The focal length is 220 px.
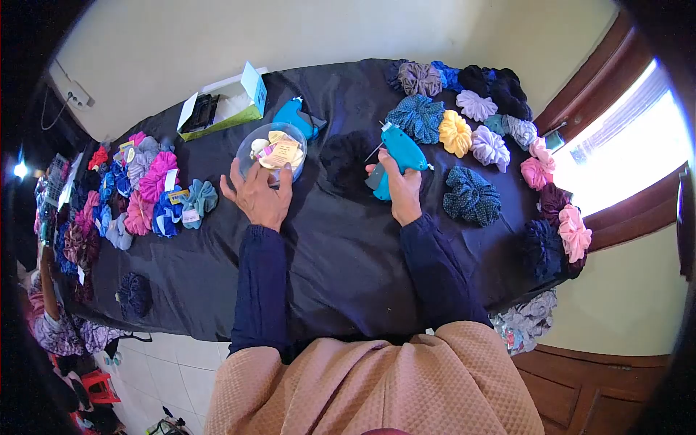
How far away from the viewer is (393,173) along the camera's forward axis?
1.198 feet

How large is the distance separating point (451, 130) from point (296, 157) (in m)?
0.35

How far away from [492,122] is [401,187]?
0.39 metres

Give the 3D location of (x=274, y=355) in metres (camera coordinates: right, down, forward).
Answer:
(-0.125, 0.206, 0.290)

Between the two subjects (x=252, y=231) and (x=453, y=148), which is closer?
(x=252, y=231)

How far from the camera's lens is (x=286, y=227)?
41.5 centimetres

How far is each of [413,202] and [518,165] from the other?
44.7cm

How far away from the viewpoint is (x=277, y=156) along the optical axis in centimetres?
42.0

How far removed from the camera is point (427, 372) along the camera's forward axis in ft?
0.75

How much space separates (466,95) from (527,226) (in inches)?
15.54

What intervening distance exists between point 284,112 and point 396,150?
291 mm

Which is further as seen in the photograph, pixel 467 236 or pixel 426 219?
pixel 467 236

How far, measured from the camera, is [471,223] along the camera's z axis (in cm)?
42.0

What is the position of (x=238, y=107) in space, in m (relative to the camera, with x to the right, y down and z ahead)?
(-0.304, -0.310, 0.473)

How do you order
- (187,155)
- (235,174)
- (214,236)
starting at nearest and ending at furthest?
(235,174) < (214,236) < (187,155)

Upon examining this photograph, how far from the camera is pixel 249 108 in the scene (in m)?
0.44

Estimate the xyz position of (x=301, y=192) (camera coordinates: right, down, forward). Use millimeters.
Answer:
(-103, -63, 430)

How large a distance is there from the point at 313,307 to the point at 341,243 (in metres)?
0.13

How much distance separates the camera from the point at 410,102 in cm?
46.8

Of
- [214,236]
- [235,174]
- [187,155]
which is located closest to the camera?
[235,174]

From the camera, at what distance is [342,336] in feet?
1.21

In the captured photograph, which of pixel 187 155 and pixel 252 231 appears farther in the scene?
pixel 187 155

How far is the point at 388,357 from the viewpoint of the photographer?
286mm
